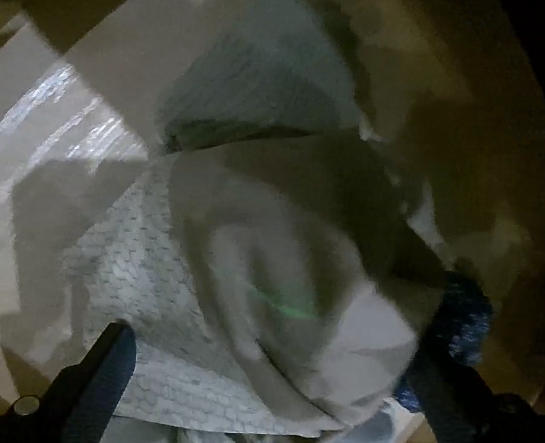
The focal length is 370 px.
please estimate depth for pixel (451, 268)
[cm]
22.9 centimeters
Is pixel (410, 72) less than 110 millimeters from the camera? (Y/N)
N
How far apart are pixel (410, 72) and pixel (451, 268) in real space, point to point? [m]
0.130 meters
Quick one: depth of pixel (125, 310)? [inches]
4.5 inches
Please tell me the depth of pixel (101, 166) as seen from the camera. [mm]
135 millimeters
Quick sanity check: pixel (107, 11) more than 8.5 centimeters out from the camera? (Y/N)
Y
